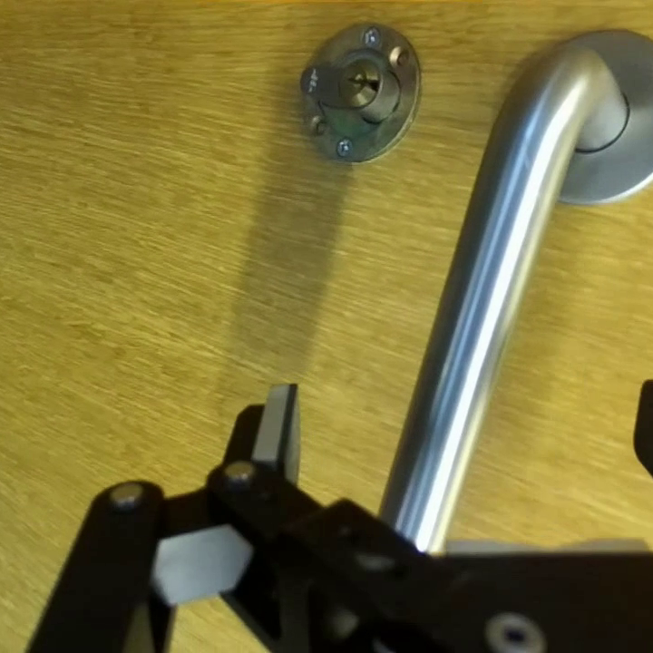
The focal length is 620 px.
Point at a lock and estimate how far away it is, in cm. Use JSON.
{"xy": [362, 73], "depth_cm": 20.2}
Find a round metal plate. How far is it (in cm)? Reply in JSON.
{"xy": [611, 173], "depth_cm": 17.9}
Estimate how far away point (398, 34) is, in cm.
21.5
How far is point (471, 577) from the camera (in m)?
0.08
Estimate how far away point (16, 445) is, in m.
0.34
